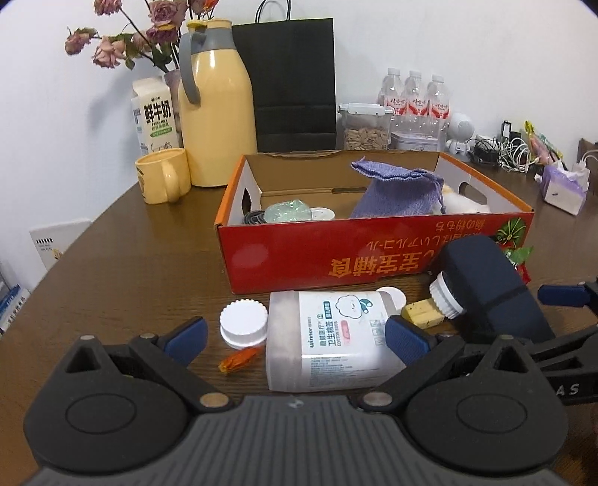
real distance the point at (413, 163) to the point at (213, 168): 34.2 centimetres
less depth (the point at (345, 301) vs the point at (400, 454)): The point at (400, 454)
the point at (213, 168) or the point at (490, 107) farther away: The point at (490, 107)
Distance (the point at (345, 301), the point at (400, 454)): 13.6 centimetres
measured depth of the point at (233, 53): 39.0 centimetres
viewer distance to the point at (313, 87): 51.3 centimetres
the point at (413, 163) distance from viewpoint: 41.6 centimetres
